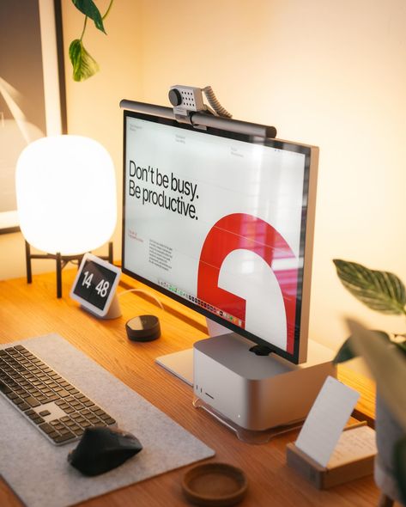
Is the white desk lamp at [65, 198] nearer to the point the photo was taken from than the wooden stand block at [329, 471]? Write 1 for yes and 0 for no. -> 0
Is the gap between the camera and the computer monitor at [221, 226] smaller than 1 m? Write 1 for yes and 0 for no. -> 0
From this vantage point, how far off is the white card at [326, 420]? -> 1.70 m.
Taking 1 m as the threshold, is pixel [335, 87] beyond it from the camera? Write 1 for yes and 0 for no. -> 1
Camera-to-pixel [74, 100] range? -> 2.67 m.
